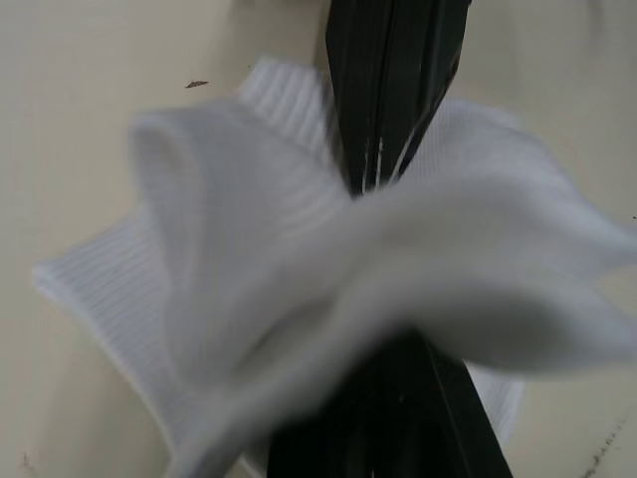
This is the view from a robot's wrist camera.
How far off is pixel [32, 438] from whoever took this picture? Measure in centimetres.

About 10.4 cm

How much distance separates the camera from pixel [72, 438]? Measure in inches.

About 4.1 in

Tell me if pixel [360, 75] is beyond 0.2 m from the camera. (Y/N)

N

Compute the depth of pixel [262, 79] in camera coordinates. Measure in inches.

About 4.1 in

